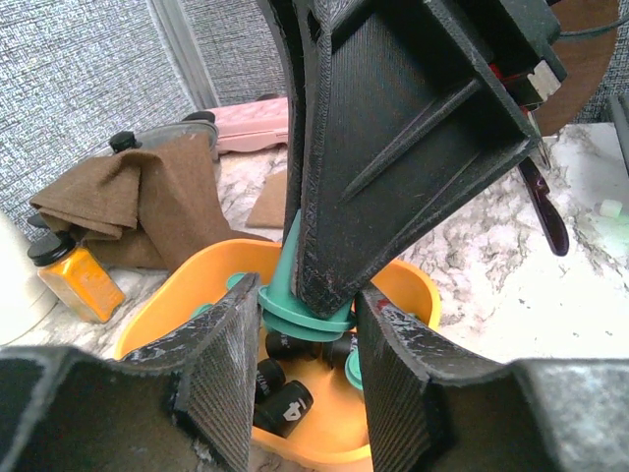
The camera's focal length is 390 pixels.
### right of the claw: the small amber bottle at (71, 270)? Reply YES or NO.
NO

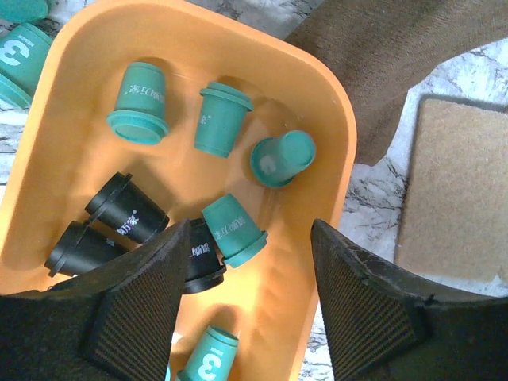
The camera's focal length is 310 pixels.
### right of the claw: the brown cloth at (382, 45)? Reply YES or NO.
YES

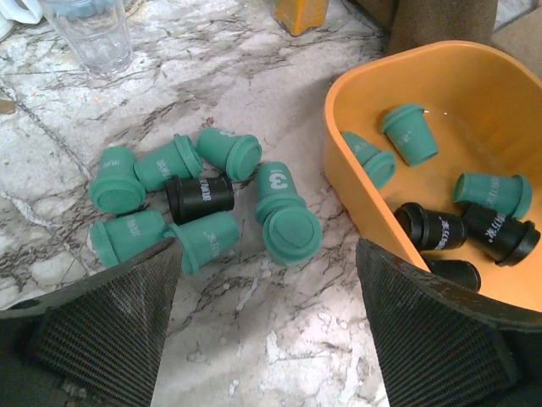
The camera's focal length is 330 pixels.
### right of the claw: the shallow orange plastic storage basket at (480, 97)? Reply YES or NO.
YES

